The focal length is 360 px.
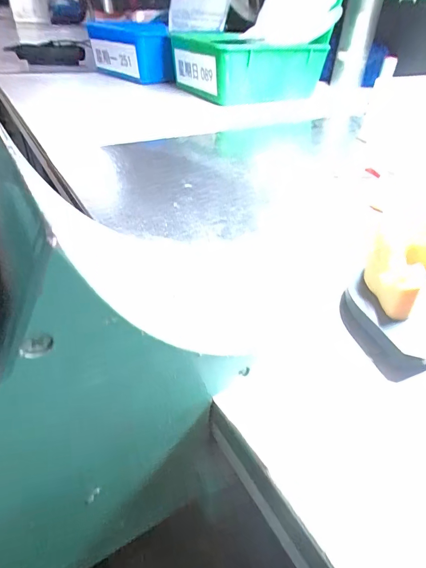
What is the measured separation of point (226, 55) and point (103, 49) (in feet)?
0.917

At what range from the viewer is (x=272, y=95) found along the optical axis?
0.493 meters

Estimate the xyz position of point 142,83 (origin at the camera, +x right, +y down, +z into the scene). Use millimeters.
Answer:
(-109, -310, 561)

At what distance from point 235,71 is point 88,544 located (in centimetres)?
46.9

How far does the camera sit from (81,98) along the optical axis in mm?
707

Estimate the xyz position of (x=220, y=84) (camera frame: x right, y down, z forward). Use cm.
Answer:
(0.9, -24.6, 44.4)

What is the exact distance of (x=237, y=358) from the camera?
11.2 centimetres

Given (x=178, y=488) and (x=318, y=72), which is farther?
(x=318, y=72)

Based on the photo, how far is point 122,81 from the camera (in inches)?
23.14

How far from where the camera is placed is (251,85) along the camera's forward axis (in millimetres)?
463

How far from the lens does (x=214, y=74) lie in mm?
456

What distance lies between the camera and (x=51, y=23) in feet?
5.513

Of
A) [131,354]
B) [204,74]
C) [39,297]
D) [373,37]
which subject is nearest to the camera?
[39,297]

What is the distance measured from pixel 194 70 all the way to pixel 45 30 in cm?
184.7

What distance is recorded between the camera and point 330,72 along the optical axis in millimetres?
616

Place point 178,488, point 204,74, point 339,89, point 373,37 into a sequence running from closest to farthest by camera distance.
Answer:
point 178,488
point 204,74
point 373,37
point 339,89

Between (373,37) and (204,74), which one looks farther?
(373,37)

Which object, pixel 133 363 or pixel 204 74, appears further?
pixel 204 74

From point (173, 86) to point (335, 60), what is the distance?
27.4cm

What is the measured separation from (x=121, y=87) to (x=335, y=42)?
36.3 centimetres

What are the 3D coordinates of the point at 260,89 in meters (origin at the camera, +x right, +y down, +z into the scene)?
(0.063, -0.256, 0.473)

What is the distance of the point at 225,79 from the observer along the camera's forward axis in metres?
0.437

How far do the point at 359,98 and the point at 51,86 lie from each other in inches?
22.34
